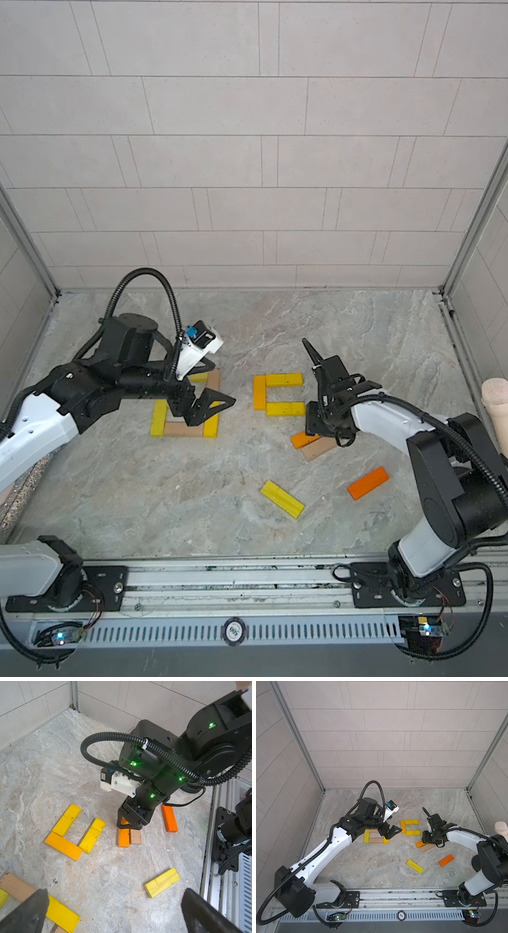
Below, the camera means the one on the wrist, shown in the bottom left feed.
**Along the gripper's forward direction, how far do the fingertips have left to the tan block near (135, 836)?**
25.1 centimetres

**What's the sideways correction so the jaws line up with the tan block near (135, 836)?**
5.7 centimetres right

